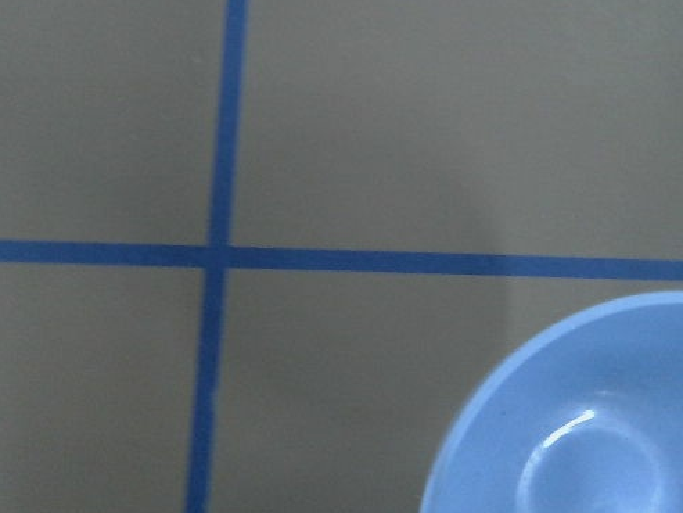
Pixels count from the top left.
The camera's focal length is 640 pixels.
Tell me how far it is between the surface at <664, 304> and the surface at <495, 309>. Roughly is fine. 12 centimetres
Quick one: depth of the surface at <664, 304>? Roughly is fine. 18 centimetres
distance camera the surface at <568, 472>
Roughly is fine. 22 centimetres
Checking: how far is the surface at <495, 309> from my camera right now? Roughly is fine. 29 centimetres
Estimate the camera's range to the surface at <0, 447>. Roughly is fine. 28 centimetres
